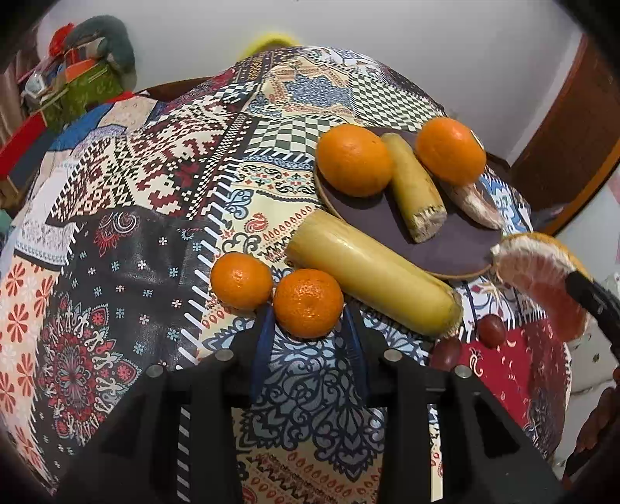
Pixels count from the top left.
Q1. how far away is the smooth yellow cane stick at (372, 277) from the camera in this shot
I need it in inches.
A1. ~4.8 inches

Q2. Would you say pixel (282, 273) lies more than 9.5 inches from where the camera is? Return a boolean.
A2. false

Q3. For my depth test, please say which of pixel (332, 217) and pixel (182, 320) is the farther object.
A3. pixel (332, 217)

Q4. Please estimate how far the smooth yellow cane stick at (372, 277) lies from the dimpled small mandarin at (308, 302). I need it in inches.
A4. ~1.5 inches

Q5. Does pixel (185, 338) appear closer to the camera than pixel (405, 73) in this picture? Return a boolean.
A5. true

